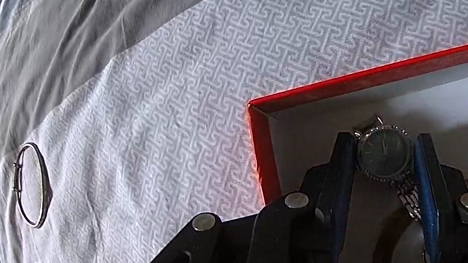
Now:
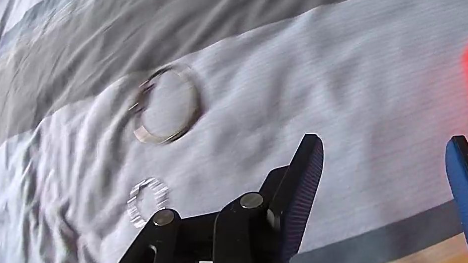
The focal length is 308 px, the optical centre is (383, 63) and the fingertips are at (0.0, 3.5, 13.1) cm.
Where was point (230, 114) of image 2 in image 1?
[64, 202]
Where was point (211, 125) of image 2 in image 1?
[56, 213]
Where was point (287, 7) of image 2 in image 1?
[93, 59]
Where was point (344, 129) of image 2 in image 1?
[143, 232]
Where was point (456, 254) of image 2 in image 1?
out of view
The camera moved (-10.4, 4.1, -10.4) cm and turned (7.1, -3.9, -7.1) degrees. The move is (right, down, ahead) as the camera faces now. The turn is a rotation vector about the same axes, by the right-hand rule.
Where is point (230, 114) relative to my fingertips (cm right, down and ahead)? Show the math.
Same point in image 1: (64, 202)
Lens distortion: too large to triangulate
Estimated depth ≈ 20.9 cm
Right of the camera ≈ -11.6 cm
Down from the camera ≈ 3.8 cm
From the fingertips = (right, down, depth) - fingertips = (-11.6, 3.8, 20.9) - (0.0, 3.5, 13.1) = (-11.6, 0.3, 7.8) cm
If I closed now, would that point be between the fingertips? no
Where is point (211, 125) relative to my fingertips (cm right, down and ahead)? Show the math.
Same point in image 1: (56, 213)
Lens distortion: too large to triangulate
Estimated depth ≈ 20.3 cm
Right of the camera ≈ -13.0 cm
Down from the camera ≈ 4.7 cm
From the fingertips = (right, down, depth) - fingertips = (-13.0, 4.7, 20.3) - (0.0, 3.5, 13.1) = (-13.0, 1.2, 7.2) cm
If I closed now, would that point be between the fingertips? no
